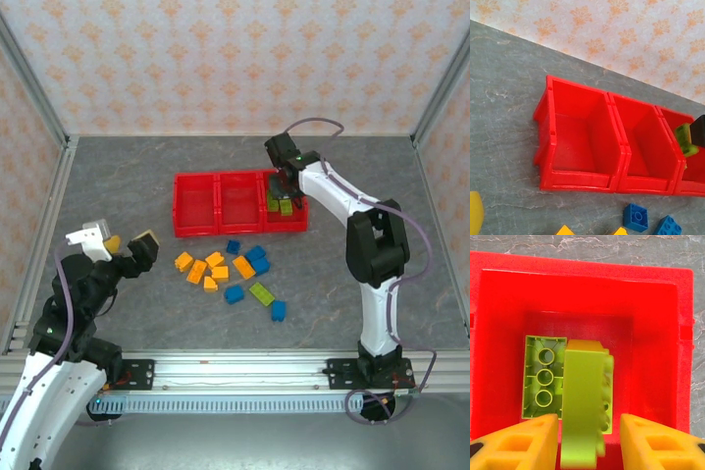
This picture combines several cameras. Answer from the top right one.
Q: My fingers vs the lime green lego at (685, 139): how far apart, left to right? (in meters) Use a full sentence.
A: Relative to the jaws, the side-to-side position of the lime green lego at (685, 139) is 0.171 meters to the right.
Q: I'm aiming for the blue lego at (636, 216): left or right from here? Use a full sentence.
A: With respect to the fingers, the blue lego at (636, 216) is located on the right.
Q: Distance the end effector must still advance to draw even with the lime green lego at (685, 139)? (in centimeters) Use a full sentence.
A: The gripper's remaining advance to be level with the lime green lego at (685, 139) is 33.5 centimeters.
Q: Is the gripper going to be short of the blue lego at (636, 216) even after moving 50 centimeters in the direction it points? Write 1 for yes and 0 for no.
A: 0
